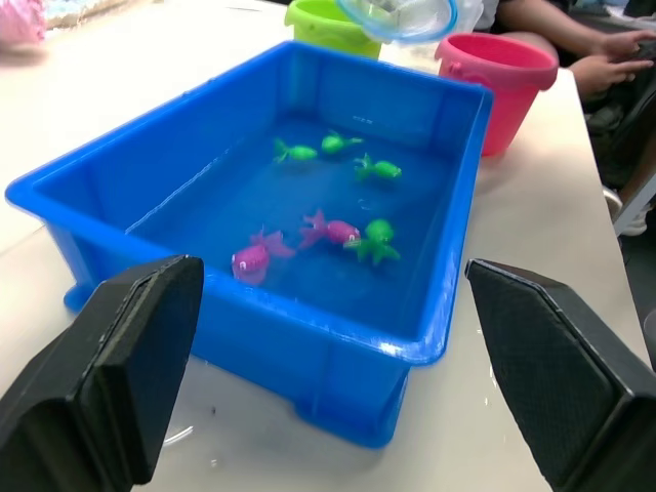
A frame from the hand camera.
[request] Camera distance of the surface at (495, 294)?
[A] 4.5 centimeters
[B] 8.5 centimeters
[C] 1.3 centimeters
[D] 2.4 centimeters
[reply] [B]
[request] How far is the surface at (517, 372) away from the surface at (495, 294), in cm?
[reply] 1.7 centimeters
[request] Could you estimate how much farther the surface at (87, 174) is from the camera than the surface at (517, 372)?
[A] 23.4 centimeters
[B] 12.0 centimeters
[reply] [B]
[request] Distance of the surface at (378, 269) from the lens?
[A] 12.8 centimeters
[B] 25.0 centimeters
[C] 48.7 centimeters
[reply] [B]
